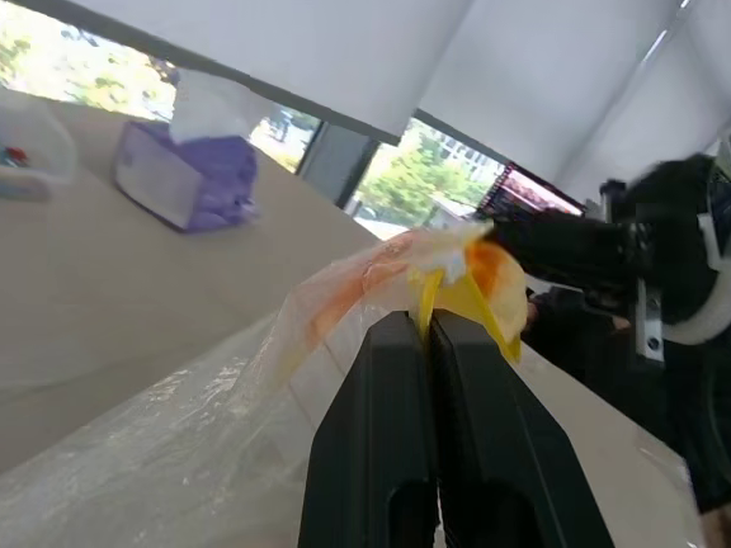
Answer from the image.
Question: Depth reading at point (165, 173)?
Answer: The depth is 0.407 m.

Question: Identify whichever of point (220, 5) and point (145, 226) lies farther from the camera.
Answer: The more distant is point (220, 5).

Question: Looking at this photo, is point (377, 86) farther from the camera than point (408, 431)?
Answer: Yes

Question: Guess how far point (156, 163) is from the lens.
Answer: Its depth is about 0.408 m.

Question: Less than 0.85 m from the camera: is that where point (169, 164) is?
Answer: Yes

